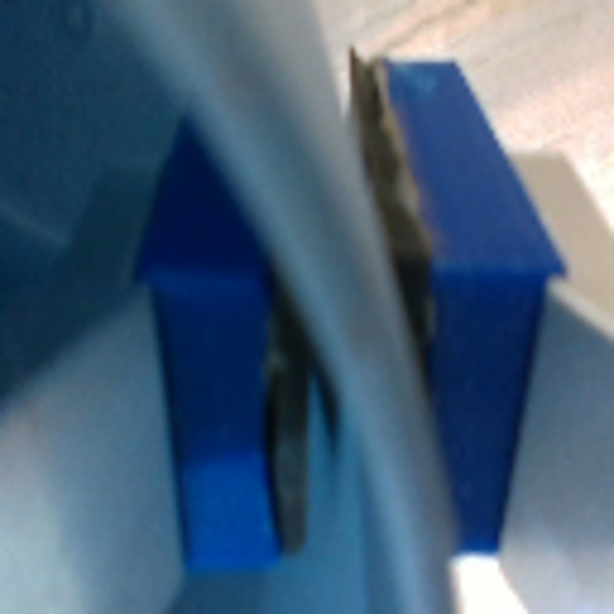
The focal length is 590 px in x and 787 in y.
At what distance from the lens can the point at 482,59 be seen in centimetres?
12.6

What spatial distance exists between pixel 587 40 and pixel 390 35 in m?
0.04

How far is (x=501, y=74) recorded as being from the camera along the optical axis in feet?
0.42

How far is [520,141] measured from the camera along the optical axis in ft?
0.45

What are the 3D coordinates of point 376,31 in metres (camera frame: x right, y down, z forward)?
(0.014, -0.041, 0.119)

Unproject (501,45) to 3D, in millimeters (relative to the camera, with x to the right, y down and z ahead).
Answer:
(41, -41, 126)

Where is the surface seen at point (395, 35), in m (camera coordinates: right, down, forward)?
(0.018, -0.041, 0.120)

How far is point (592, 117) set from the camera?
0.447 feet

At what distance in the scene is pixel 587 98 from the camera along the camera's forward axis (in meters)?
0.13

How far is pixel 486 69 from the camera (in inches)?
5.01

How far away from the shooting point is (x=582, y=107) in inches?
5.32

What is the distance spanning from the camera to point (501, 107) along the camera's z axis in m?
0.13

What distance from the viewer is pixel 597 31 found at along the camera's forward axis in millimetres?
128
